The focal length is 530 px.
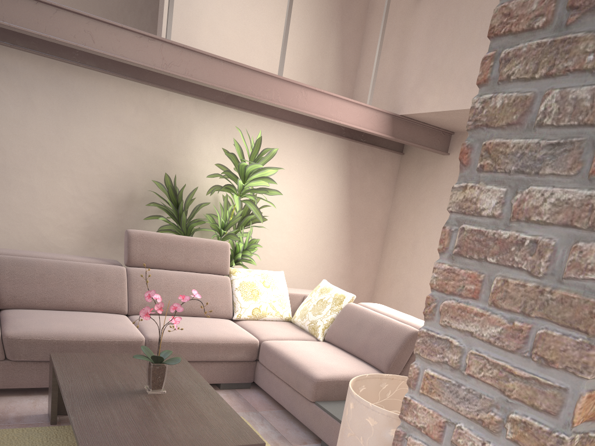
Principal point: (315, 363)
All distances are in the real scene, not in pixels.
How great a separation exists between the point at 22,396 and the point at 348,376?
6.22 ft

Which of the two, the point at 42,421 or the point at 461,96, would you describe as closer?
the point at 42,421

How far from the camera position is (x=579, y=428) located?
2.85 feet

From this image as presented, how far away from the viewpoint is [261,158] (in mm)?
4143

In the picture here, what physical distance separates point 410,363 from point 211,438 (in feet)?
5.46

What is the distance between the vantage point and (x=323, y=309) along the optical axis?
13.2ft

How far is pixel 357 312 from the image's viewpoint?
379 cm

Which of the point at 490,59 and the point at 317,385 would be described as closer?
the point at 490,59

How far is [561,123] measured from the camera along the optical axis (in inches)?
34.0

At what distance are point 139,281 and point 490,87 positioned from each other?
316cm

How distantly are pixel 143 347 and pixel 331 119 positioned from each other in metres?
2.88

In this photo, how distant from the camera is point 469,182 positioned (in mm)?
1035

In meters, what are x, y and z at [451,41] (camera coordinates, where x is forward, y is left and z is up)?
(4.18, -1.08, 2.56)

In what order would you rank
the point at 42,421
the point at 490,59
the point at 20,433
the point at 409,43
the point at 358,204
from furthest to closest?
the point at 358,204
the point at 409,43
the point at 42,421
the point at 20,433
the point at 490,59

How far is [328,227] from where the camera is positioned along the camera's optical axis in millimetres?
5539

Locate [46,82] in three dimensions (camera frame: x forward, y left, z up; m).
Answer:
(3.94, 2.01, 2.10)

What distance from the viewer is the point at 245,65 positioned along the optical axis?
3.90 metres

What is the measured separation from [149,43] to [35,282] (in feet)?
5.88

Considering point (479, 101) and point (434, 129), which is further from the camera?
point (434, 129)

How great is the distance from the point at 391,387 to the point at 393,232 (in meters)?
4.42

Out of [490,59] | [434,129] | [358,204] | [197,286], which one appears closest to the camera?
[490,59]

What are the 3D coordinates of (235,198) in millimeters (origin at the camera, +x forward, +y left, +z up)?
(4193, 635, 1317)

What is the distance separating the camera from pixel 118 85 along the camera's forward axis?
13.7ft
